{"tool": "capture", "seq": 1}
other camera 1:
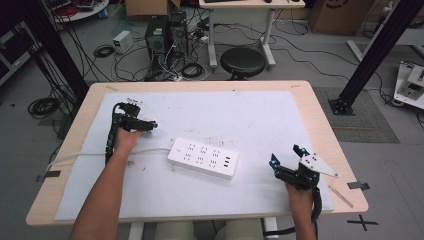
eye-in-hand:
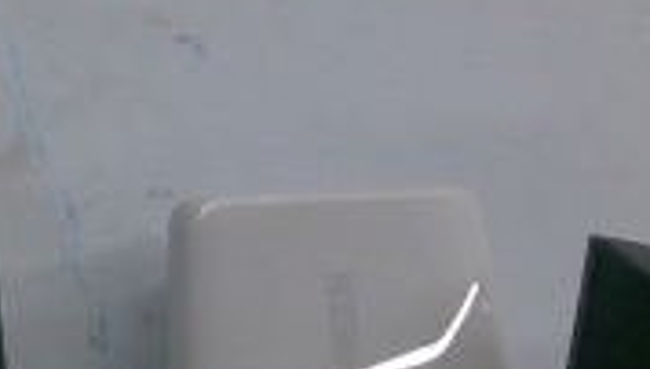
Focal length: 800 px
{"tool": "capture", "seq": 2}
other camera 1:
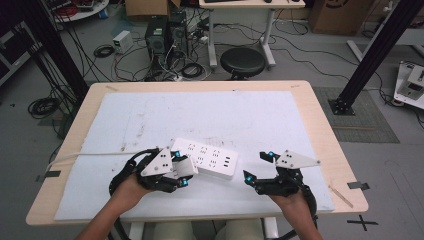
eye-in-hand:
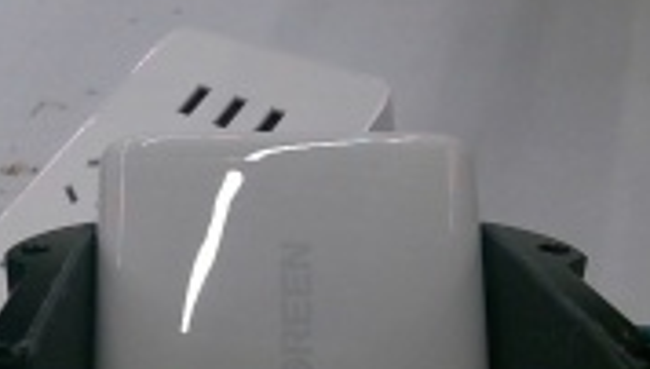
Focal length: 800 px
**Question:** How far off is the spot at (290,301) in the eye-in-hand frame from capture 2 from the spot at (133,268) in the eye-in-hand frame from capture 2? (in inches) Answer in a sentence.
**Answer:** The direct distance between the spot at (133,268) in the eye-in-hand frame from capture 2 and the spot at (290,301) in the eye-in-hand frame from capture 2 works out to 0.7 in.

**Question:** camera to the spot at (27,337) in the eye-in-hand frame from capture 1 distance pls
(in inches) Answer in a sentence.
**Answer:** The z-distance from the camera to the spot at (27,337) in the eye-in-hand frame from capture 1 is 5.1 in.

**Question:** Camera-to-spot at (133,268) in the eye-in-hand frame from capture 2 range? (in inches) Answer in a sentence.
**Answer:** The z-distance from the camera to the spot at (133,268) in the eye-in-hand frame from capture 2 is 3.2 in.

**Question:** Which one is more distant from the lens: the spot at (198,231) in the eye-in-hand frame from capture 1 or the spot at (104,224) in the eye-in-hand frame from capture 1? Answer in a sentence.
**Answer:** From the camera's viewpoint, the farther of the spot at (198,231) in the eye-in-hand frame from capture 1 and the spot at (104,224) in the eye-in-hand frame from capture 1 is the spot at (104,224) in the eye-in-hand frame from capture 1.

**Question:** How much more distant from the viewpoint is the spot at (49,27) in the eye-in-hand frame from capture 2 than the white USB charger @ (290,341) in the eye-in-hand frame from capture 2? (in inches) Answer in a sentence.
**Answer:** The camera's distance to the spot at (49,27) in the eye-in-hand frame from capture 2 is greater than its distance to the white USB charger @ (290,341) in the eye-in-hand frame from capture 2 by 10.3 in.

